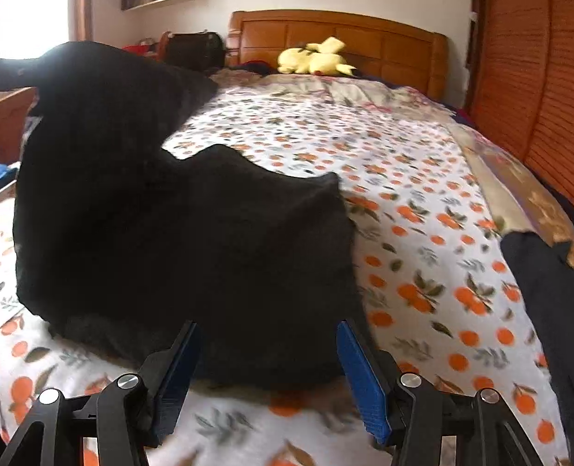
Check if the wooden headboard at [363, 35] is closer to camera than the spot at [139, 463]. nope
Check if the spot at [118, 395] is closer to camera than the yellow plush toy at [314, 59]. yep
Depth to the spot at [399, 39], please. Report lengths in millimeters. 1429
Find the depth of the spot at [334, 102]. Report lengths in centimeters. 108.1
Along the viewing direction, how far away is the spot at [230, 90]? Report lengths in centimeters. 127.9
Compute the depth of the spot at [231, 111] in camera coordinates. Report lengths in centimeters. 86.5
